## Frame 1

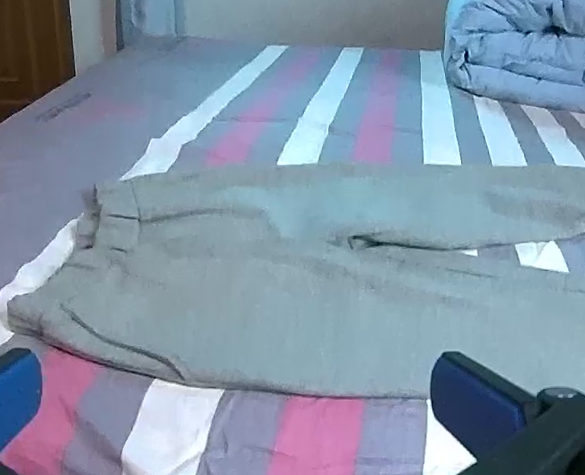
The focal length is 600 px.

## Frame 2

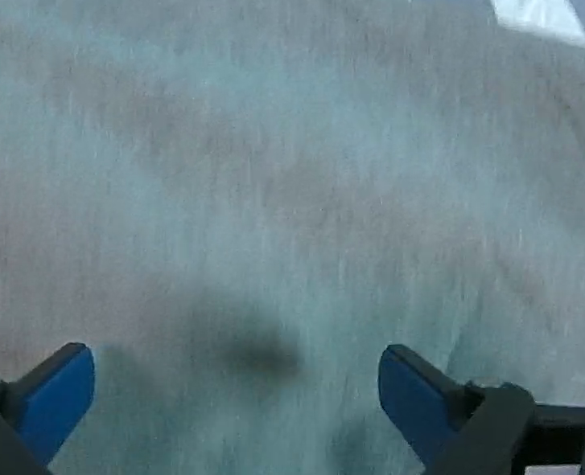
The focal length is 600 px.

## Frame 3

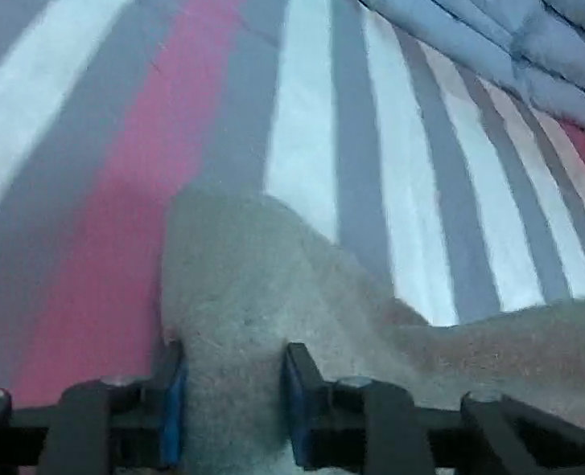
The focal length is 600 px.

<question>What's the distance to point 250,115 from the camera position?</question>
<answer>0.468 meters</answer>
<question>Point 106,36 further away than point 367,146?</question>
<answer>No</answer>
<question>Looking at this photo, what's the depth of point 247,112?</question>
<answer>0.467 meters</answer>
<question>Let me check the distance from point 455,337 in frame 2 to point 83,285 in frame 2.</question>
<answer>0.132 meters</answer>
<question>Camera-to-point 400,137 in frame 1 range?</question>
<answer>0.933 meters</answer>
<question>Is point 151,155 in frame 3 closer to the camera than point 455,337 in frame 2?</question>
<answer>No</answer>
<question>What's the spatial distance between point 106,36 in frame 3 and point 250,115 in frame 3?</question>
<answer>0.137 meters</answer>
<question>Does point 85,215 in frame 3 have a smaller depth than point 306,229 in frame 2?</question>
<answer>No</answer>
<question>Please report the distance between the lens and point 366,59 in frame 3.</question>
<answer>0.661 meters</answer>
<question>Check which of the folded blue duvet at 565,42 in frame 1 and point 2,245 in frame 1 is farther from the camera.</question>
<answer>The folded blue duvet at 565,42 in frame 1</answer>
